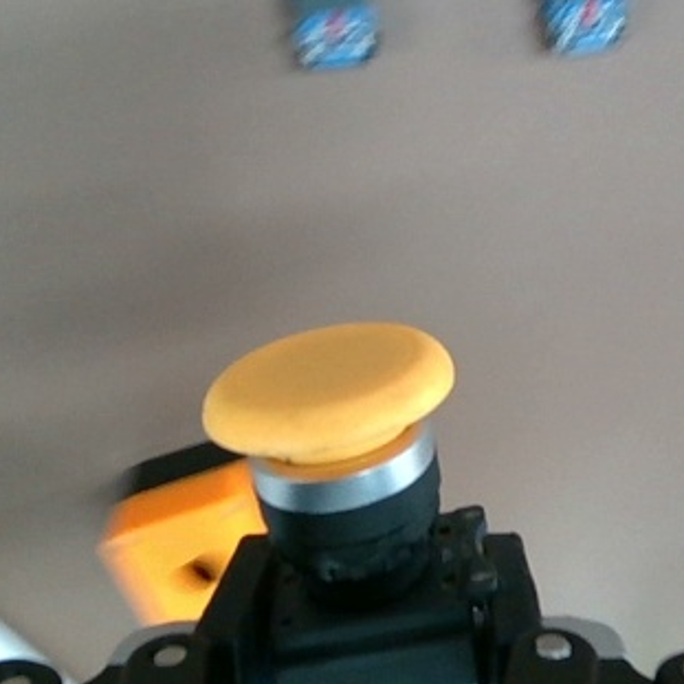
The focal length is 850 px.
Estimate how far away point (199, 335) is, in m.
0.47
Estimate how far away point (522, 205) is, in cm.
45.7
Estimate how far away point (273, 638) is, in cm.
13.7
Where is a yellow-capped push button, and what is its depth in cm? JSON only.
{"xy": [331, 394], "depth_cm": 13.6}
